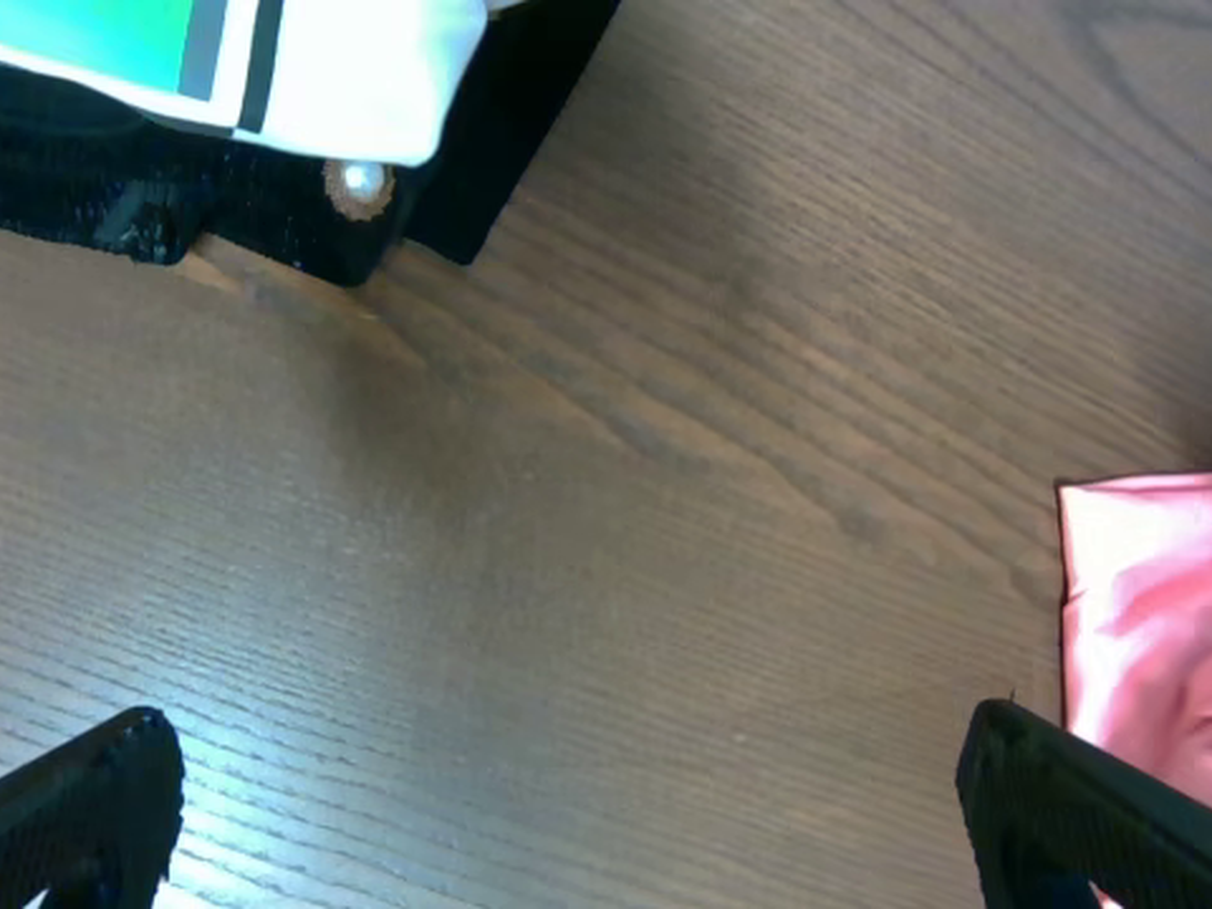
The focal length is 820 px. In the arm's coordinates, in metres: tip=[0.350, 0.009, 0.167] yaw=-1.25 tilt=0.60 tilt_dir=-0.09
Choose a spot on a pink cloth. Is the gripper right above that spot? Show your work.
Pink cloth: pixel (1208, 556)
Spot straight below the gripper: (408, 605)
Offset right in the image ≈ 0.323 m
Offset up in the image ≈ 0.015 m
Image right, in the arm's axes = (cos(yaw), sin(yaw)) = (cos(-1.25), sin(-1.25)) = (0.315, -0.949)
Image up, in the arm's axes = (-sin(yaw), cos(yaw)) = (0.949, 0.315)
Move = offset right × image right + offset up × image up = 0.323 × (0.315, -0.949) + 0.015 × (0.949, 0.315) = (0.116, -0.302) m
New position = tip + move = (0.350, 0.009) + (0.116, -0.302) = (0.466, -0.293) m
Distance to move = √(0.116² + (-0.302)²) = 0.324 m
Lined up (within 0.02 m)? 0.324 ≥ 0.02, so no
